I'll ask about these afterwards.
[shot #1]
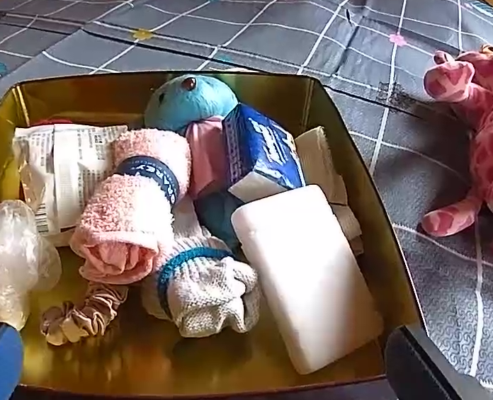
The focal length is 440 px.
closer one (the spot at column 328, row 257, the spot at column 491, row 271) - The spot at column 328, row 257.
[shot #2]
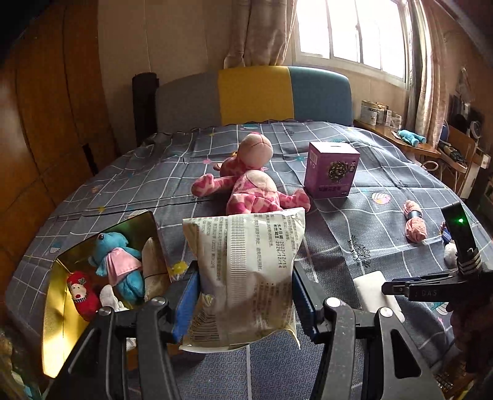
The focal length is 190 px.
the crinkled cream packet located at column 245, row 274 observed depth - 4 in.
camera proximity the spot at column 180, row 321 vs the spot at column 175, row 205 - The spot at column 180, row 321.
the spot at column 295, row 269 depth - 4 in.
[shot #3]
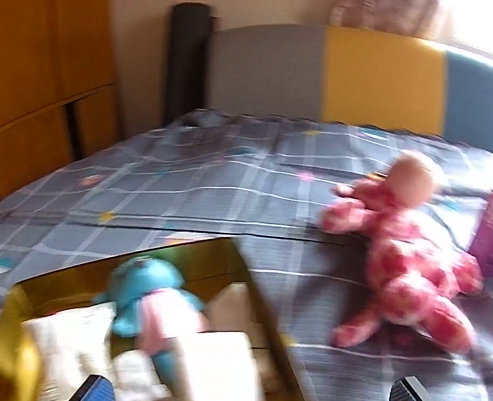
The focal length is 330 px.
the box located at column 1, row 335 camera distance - 10 in.
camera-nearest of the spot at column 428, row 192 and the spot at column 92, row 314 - The spot at column 92, row 314.
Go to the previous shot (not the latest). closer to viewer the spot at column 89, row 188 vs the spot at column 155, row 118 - The spot at column 89, row 188.
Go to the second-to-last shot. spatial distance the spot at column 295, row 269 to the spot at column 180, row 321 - 3 in.
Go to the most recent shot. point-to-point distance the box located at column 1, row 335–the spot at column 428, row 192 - 20 in.
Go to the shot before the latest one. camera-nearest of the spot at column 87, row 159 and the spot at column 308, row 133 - The spot at column 308, row 133.
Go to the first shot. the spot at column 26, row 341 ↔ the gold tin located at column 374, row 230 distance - 8 in.
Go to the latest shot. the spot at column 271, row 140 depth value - 32 in.
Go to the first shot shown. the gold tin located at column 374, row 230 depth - 10 in.
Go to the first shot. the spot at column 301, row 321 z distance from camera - 8 in.
